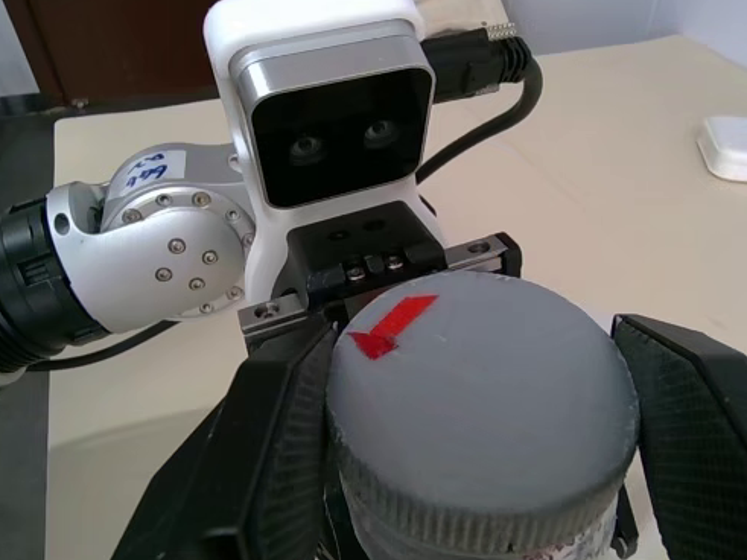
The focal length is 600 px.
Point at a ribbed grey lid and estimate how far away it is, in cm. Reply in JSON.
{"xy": [478, 396], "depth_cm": 9.0}
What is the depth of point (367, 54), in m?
0.130
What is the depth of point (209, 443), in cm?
6.5
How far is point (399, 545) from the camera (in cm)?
8.7
